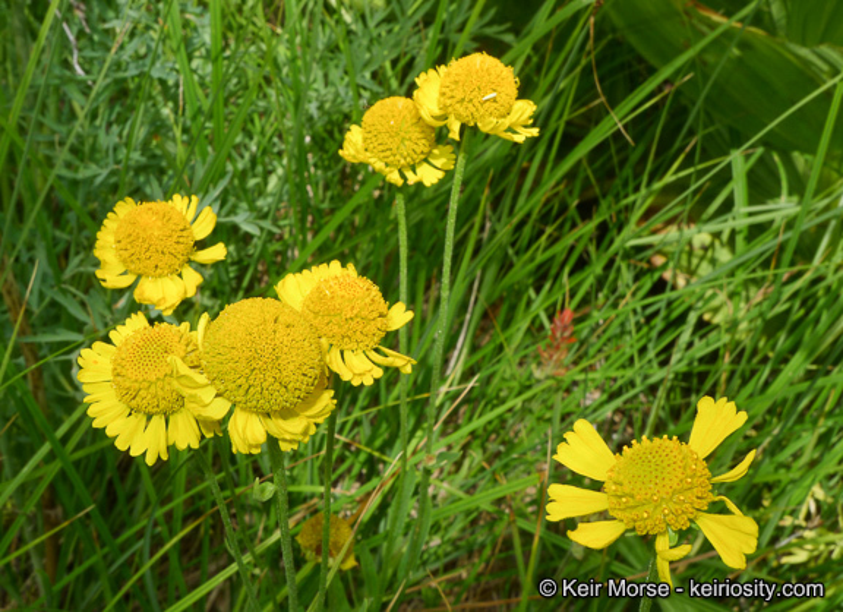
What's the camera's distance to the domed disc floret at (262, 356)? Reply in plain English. It's about 220 mm away.
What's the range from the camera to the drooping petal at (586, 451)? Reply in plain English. Roughly 244 mm from the viewpoint.
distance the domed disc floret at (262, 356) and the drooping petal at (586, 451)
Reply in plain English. It's about 70 mm.
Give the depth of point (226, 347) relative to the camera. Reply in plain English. 221 mm or so.
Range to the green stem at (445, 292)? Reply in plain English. Roughly 270 mm from the viewpoint.
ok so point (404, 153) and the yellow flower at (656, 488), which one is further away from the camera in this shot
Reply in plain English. It's point (404, 153).
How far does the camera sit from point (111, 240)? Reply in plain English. Estimated at 275 mm.
